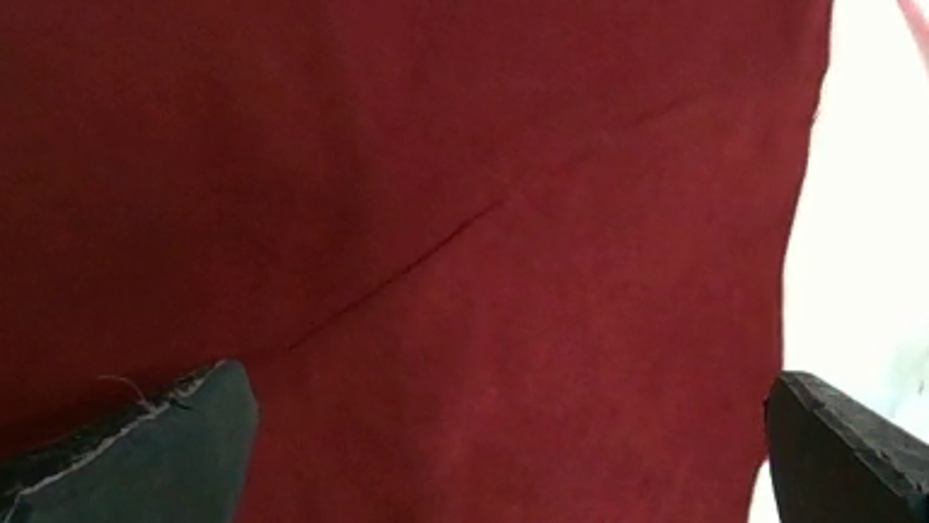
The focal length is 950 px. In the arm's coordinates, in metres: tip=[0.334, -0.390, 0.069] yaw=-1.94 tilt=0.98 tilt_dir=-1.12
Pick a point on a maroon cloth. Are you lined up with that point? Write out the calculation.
Maroon cloth: at (354, 44)
Where the gripper would land if lowered straight down: (355, 336)
Error right in the image ≈ 0.000 m
Error up in the image ≈ 0.053 m
Image right, in the arm's axes = (cos(yaw), sin(yaw)) = (cos(-1.94), sin(-1.94)) = (-0.361, -0.933)
Image up, in the arm's axes = (-sin(yaw), cos(yaw)) = (0.933, -0.361)
Move = error right × image right + error up × image up = 0.000 × (-0.361, -0.933) + 0.053 × (0.933, -0.361) = (0.049, -0.019) m
Goal = tip + move = (0.334, -0.390) + (0.049, -0.019) = (0.383, -0.409) m
Distance to move = √(0.049² + (-0.019)²) = 0.053 m
Lined up (within 0.02 m)? 0.053 ≥ 0.02, so no
